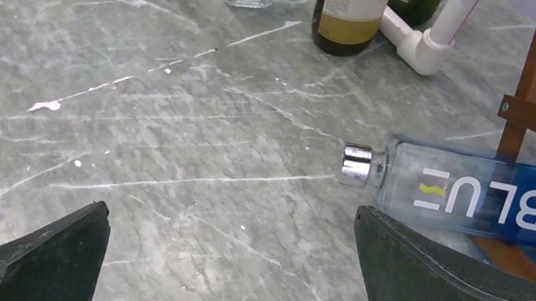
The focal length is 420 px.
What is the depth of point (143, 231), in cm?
37.8
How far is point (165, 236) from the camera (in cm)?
37.6
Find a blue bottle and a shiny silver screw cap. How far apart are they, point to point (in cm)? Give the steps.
Blue bottle: at (451, 189), depth ≈ 30.5 cm
Shiny silver screw cap: at (357, 161), depth ≈ 32.3 cm
Gap across the image ≈ 6.7 cm
Depth gap = 32.3 - 30.5 = 1.8 cm
Straight-line distance = √(gap across the image² + depth gap²) = √(6.7² + 1.8²) = 6.9 cm
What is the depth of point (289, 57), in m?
0.489
